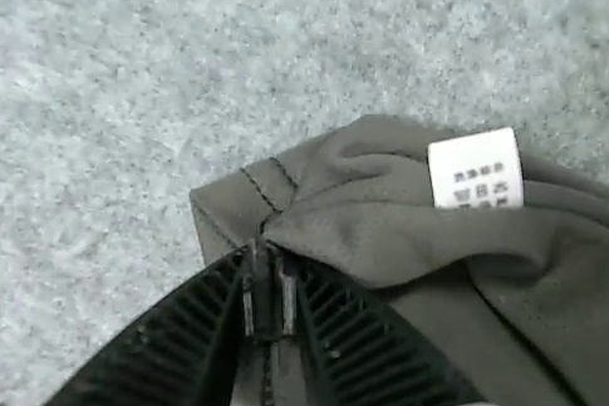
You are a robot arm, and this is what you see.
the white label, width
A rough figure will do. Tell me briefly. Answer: Approximately 18 millimetres.
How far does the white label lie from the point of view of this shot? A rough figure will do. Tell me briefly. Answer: It's 117 millimetres away.
